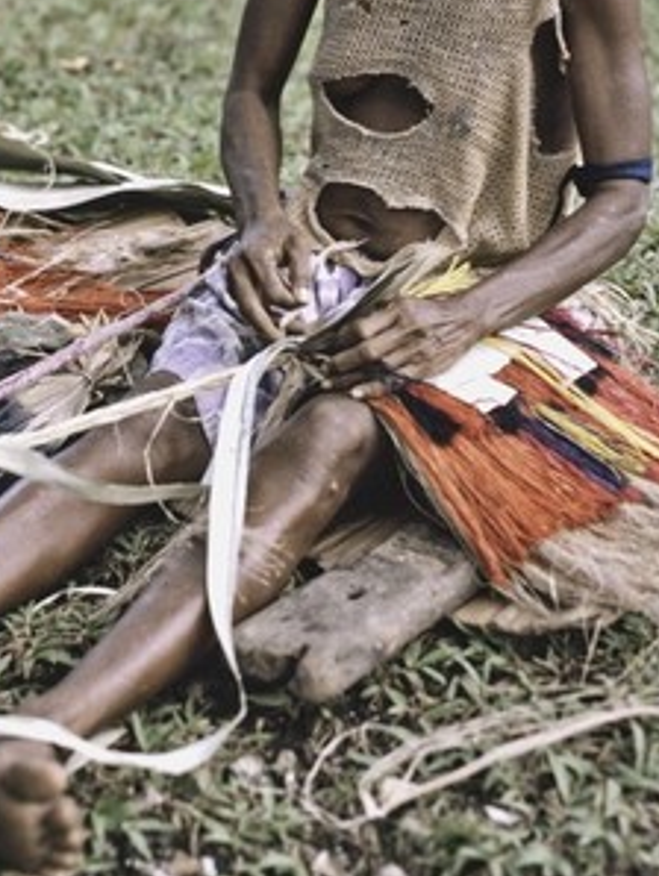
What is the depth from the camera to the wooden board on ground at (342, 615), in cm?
228.9
